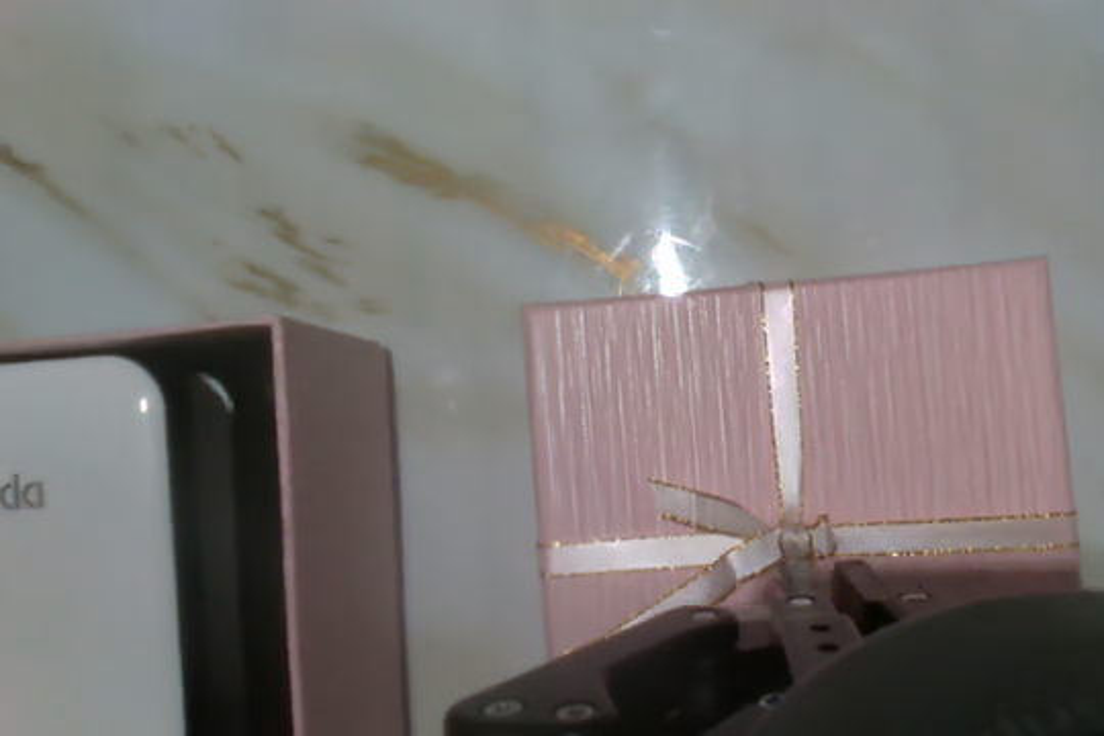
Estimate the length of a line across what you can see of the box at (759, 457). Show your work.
Actual span ≈ 14.9 cm
Edges: (536, 480), (1065, 427)
Apparent span = √((1065 - 536)² + (480 - 427)²) = 532 px
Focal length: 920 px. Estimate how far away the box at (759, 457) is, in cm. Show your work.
Depth = focal length × actual span / apparent span = 920 × 14.9 / 532 = 25.8 cm
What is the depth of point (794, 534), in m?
0.255
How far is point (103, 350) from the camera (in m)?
0.243
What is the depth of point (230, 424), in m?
0.270
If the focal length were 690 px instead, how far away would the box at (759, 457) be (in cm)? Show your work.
Depth = focal length × actual span / apparent span = 690 × 14.9 / 532 = 19.3 cm
